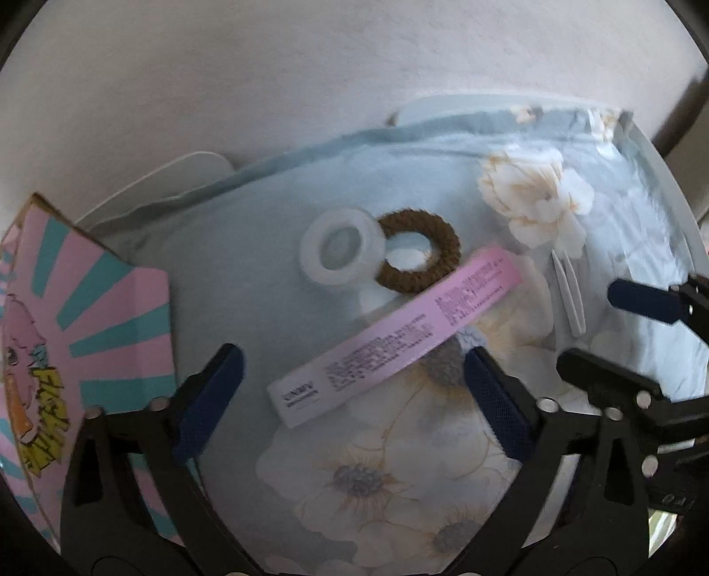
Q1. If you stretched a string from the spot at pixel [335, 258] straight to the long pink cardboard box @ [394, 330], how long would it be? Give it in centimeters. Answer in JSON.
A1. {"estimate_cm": 4.8}

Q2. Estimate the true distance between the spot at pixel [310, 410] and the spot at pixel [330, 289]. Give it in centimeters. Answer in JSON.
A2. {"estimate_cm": 6.1}

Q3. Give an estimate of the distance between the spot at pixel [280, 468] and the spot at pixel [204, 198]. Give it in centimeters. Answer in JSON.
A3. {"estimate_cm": 17.9}

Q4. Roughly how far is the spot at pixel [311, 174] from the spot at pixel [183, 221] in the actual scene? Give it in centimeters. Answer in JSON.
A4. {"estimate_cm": 9.5}

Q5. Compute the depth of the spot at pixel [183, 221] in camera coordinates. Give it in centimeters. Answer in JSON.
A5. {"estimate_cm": 16.1}

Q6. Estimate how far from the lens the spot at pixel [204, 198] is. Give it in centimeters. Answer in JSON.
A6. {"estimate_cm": 16.9}

